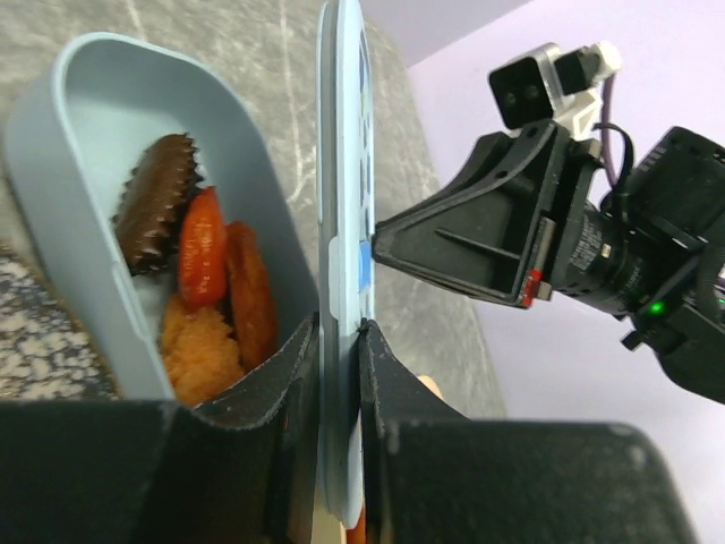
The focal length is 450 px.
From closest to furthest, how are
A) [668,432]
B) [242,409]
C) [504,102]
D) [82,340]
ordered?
[242,409]
[82,340]
[504,102]
[668,432]

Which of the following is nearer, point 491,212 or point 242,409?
point 242,409

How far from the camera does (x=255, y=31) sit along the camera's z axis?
0.333 m

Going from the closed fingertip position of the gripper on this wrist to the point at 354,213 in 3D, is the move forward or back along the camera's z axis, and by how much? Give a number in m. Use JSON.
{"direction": "back", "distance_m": 0.021}

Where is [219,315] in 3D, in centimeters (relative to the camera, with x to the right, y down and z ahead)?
(-5.7, 1.6, 17.9)

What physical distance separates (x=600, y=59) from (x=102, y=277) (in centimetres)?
27.7

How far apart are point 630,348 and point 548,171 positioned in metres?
0.138

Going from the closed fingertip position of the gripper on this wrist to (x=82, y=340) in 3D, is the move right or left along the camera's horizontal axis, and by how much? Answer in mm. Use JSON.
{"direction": "left", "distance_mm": 81}

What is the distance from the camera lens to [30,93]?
13.6 cm

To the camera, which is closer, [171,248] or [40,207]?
[40,207]

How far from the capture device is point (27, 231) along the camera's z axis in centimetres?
15.3

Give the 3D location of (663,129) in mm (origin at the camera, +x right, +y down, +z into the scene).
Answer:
(412, -198, 597)

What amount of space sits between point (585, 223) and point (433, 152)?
526 millimetres

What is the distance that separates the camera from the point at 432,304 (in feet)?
1.648

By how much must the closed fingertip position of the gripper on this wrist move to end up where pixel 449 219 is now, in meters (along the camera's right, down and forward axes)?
(0.050, -0.046, 0.073)

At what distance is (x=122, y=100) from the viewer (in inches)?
7.40

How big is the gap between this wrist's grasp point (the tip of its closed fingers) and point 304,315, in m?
0.072

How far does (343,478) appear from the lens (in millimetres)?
121

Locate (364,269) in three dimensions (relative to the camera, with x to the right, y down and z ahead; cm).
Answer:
(0.1, -0.2, 14.6)

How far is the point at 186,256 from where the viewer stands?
163 mm

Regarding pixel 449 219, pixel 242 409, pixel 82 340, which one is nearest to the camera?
pixel 242 409

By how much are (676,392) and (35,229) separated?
2.350ft

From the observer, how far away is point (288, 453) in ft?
0.243

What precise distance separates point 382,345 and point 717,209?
246 millimetres

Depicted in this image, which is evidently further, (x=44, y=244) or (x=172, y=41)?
(x=172, y=41)

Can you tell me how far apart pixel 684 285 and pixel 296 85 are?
315 mm

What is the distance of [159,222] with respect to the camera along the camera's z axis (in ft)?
0.528
